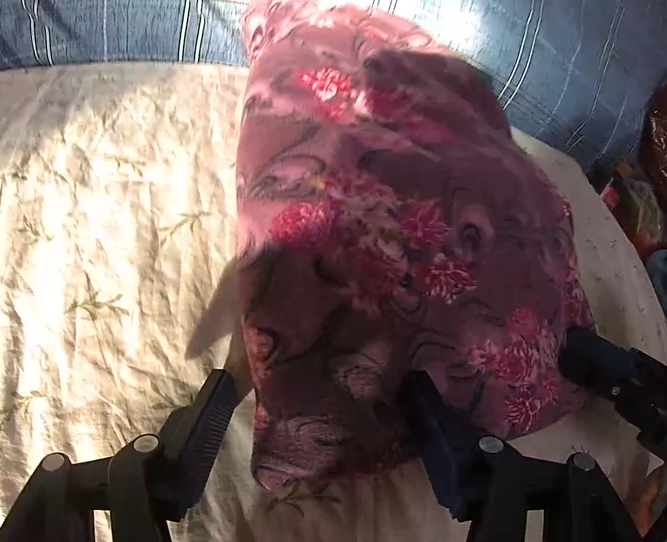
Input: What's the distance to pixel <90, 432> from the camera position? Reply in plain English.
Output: Looks like 8.6 cm.
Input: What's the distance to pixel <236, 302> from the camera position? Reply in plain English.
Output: Looks like 12.9 cm.
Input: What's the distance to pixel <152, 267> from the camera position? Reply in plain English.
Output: Looks like 12.4 cm.
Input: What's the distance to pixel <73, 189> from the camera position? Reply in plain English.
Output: Looks like 12.9 cm.
